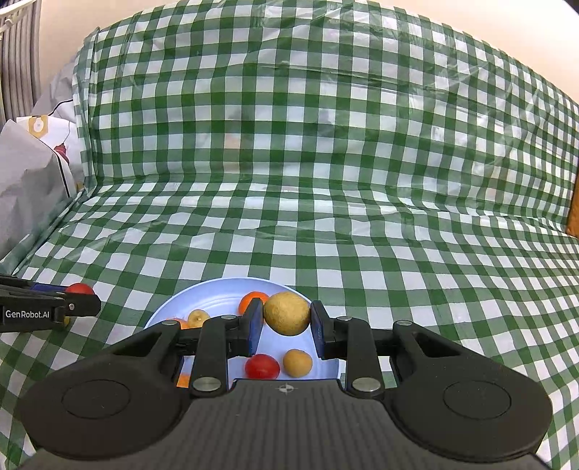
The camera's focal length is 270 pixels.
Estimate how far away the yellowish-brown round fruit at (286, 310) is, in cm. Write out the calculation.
True span ~ 2.4 cm
Endpoints: (286, 291), (286, 335)
Span in pixels = 335 - 291 = 44 px
Distance = focal length * true span / span in pixels = 270 * 2.4 / 44 = 14.7 cm
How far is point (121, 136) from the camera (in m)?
0.48
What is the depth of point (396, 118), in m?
0.47
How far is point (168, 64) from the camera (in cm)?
43.2
